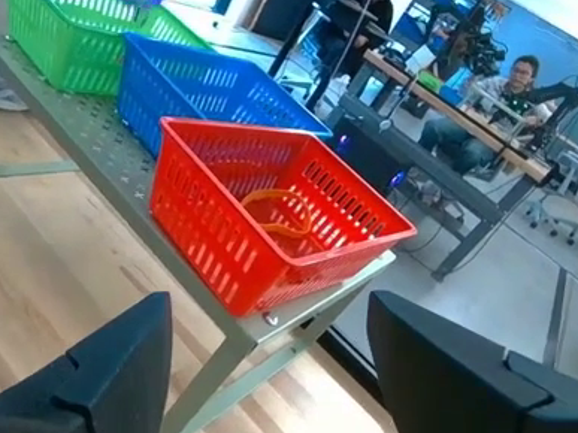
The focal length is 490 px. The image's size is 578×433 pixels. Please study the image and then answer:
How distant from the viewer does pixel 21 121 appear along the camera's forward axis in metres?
0.53

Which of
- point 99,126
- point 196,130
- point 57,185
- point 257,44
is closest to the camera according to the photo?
point 196,130

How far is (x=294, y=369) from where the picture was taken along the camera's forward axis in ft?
1.51

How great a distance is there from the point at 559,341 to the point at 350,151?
1.79 meters

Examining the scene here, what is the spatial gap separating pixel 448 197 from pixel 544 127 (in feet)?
2.17

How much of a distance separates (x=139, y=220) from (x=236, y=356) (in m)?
0.10

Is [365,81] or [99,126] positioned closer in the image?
[99,126]

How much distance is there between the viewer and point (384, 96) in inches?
130.42

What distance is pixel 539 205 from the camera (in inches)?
186.20

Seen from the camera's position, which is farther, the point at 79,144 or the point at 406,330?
the point at 79,144

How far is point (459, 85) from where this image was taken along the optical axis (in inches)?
114.47

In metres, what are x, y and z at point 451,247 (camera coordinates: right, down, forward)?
(1.034, 0.200, 3.233)

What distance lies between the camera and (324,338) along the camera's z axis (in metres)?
0.51

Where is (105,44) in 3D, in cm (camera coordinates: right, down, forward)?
(-13.0, -12.2, 32.9)

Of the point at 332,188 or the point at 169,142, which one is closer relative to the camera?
the point at 169,142

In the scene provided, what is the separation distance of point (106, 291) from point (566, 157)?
15.582 feet

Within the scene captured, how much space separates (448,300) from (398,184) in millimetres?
735

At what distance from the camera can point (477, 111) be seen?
114.74 inches

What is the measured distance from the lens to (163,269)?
1.532 feet

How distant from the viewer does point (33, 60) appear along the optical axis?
34.6 cm

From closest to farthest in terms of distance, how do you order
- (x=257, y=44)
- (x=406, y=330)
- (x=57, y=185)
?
1. (x=406, y=330)
2. (x=57, y=185)
3. (x=257, y=44)

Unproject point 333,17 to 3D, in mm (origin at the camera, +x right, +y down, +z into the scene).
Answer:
(299, -1375, 3399)

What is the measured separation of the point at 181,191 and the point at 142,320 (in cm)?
17.8
